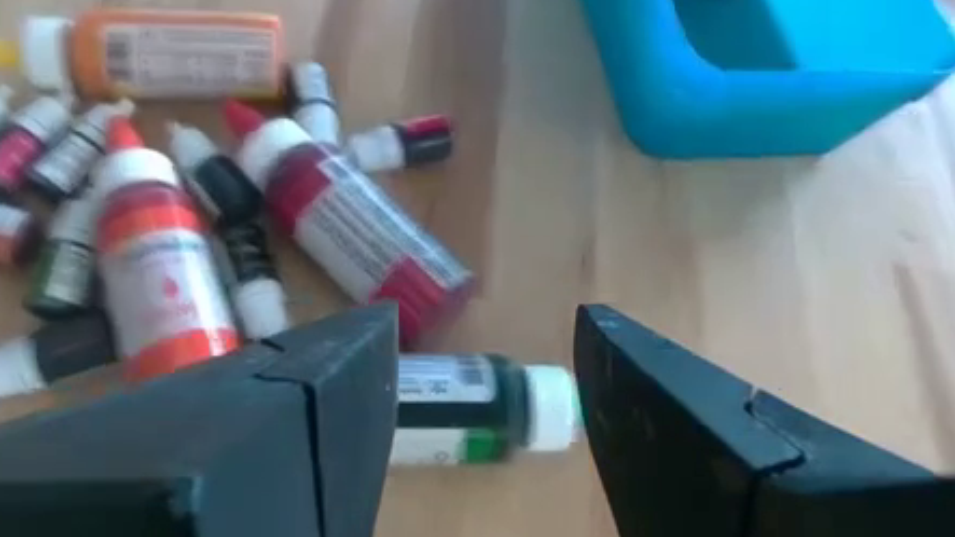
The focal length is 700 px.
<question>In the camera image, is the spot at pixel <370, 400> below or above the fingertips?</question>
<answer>below</answer>
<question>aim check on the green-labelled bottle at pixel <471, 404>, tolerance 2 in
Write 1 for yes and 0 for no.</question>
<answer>0</answer>
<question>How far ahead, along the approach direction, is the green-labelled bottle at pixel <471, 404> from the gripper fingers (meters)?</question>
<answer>0.083 m</answer>
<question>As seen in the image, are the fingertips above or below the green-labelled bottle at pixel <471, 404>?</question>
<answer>above</answer>
